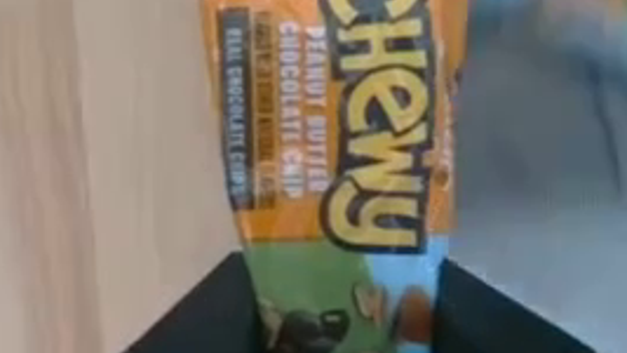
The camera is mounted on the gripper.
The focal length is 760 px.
Prompt: Quick one: depth of the granola bar at [320, 156]?
A) 8.7 centimetres
B) 18.6 centimetres
C) 12.7 centimetres
D) 5.9 centimetres
Response: A)

Prompt: what is distance of the surface at [346, 262] to the camera
A) 8.8 centimetres
B) 14.8 centimetres
Response: A)

Prompt: From this vantage point, how far off is the surface at [360, 231]?
A) 8.8 centimetres
B) 13.0 centimetres
C) 19.1 centimetres
D) 5.9 centimetres
Response: A)

Prompt: How far away from the viewer does the surface at [62, 24] sit?
A) 7.9 centimetres
B) 17.5 centimetres
C) 26.1 centimetres
D) 11.8 centimetres
Response: C)

